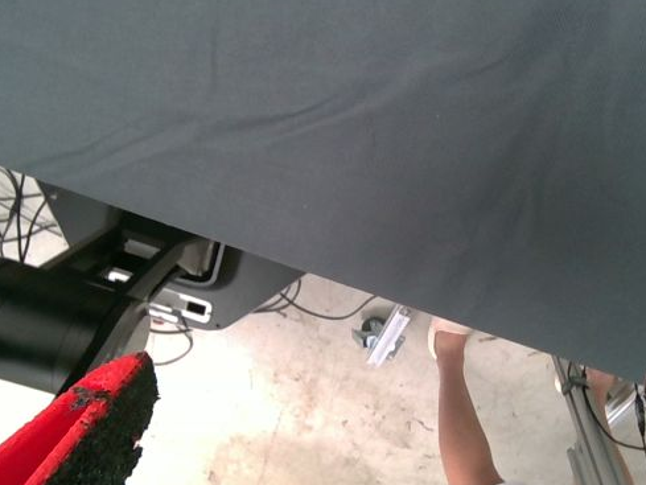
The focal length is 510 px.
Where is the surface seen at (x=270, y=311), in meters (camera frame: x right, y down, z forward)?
(-0.154, 0.203, 1.515)

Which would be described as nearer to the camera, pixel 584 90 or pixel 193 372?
pixel 584 90

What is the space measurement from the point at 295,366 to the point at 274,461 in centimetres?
52.5

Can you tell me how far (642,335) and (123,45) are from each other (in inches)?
12.21

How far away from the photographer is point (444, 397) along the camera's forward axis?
0.997 m

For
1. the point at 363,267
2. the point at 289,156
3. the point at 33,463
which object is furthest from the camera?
the point at 363,267

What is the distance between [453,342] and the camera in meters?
1.274

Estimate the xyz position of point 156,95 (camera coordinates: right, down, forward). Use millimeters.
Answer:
(-77, -68, 244)

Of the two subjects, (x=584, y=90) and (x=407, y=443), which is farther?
(x=407, y=443)

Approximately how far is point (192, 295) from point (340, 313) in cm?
54.5

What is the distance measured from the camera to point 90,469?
75 millimetres

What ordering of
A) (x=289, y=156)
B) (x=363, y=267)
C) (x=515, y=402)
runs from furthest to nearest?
(x=515, y=402) > (x=363, y=267) > (x=289, y=156)

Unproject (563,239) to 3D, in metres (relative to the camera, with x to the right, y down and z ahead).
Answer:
(0.123, -0.001, 0.253)

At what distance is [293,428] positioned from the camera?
1.794 meters

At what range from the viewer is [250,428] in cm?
182.1

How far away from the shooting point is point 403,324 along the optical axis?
1408 mm

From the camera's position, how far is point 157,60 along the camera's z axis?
0.235 m

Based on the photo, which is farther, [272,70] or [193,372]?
[193,372]

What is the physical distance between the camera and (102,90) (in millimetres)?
246

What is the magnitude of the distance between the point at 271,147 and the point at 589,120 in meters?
0.148

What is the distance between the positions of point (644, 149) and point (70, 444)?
0.811 ft

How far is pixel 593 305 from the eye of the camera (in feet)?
0.894

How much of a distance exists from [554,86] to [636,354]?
17.5cm
